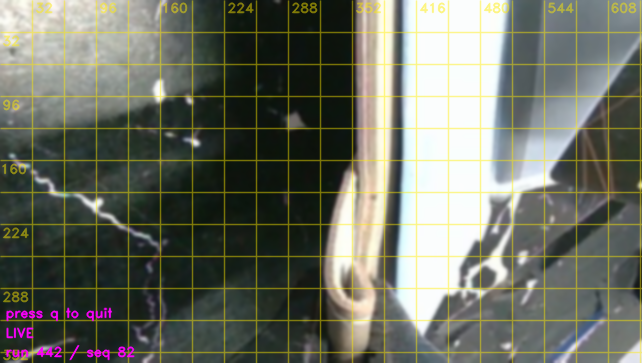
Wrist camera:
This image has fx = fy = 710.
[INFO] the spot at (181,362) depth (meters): 0.156
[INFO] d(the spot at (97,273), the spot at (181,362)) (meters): 0.034
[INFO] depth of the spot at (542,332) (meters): 0.312
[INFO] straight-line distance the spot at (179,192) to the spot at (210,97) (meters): 0.019
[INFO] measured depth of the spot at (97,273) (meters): 0.132
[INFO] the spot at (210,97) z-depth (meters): 0.135
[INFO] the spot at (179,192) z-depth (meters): 0.138
